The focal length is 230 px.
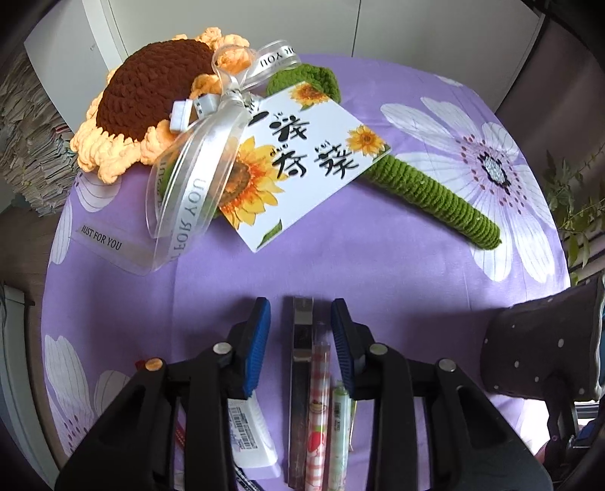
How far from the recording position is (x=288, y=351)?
117 millimetres

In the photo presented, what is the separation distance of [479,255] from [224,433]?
18.8 centimetres

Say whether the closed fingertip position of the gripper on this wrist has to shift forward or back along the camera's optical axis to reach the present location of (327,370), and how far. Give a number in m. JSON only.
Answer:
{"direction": "back", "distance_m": 0.026}

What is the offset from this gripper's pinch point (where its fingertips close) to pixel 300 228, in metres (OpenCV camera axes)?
(-0.002, -0.046, 0.014)

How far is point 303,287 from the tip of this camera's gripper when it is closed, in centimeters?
1.2

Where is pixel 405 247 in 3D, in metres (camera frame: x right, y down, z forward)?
(0.066, 0.001, 0.142)

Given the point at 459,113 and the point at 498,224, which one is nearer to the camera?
the point at 498,224

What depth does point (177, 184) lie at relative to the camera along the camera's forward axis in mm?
103

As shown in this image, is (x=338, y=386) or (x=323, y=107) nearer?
(x=338, y=386)

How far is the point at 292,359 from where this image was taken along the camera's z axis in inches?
4.30

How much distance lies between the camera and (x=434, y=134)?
0.187 m

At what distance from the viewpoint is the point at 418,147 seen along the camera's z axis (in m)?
0.178

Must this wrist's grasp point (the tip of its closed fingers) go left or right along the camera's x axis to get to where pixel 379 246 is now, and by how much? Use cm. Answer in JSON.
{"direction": "right", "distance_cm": 4.8}

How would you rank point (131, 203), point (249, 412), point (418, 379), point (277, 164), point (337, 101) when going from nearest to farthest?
1. point (418, 379)
2. point (249, 412)
3. point (277, 164)
4. point (131, 203)
5. point (337, 101)

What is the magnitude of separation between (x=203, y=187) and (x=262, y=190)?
33mm

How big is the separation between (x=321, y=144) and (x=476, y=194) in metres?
0.148

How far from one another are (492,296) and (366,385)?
0.138 metres

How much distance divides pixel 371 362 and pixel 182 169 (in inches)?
4.83

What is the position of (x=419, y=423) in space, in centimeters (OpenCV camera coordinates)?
(7.0, 10.8, 9.8)

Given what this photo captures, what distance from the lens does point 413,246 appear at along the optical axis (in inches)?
5.60

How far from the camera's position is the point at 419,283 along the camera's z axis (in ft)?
0.437

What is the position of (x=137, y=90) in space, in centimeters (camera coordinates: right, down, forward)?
(-13.0, -12.2, 11.4)

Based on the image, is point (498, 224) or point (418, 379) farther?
point (498, 224)

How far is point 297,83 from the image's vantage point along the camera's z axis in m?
0.156

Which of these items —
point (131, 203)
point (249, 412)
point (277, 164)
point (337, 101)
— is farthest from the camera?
point (337, 101)

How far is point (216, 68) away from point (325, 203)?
12.1cm

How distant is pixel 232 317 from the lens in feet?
0.404
